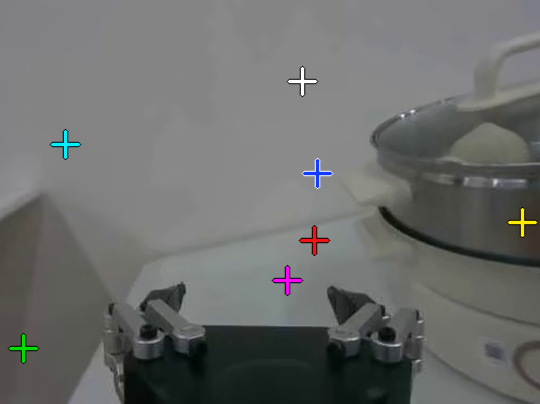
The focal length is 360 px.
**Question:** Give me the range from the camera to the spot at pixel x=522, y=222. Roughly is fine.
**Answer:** 10 inches

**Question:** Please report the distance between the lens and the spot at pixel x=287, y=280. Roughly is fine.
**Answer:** 21 inches

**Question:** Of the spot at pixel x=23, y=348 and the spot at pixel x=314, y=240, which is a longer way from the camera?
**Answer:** The spot at pixel x=23, y=348

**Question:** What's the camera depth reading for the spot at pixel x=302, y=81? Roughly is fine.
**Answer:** 25 inches

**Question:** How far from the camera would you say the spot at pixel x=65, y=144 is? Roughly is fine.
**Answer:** 27 inches

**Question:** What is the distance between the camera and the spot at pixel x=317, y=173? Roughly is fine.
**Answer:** 27 inches

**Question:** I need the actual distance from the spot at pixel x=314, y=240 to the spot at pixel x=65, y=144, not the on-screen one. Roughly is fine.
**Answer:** 20 inches

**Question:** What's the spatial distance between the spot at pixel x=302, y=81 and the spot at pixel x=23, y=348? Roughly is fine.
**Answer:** 35 inches

